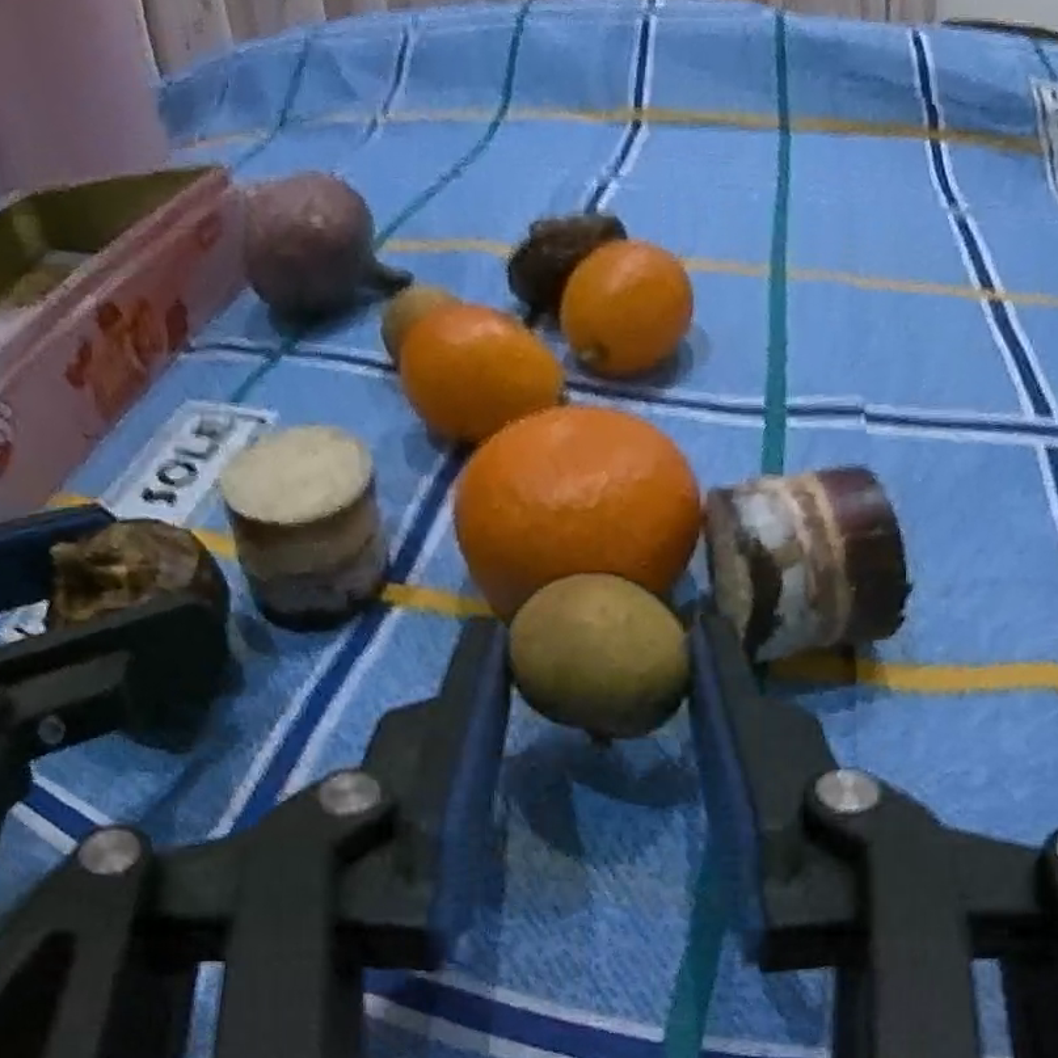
The small tan longan — depth, in millimetres?
109
Jaw opening for the small tan longan, in millimetres?
26
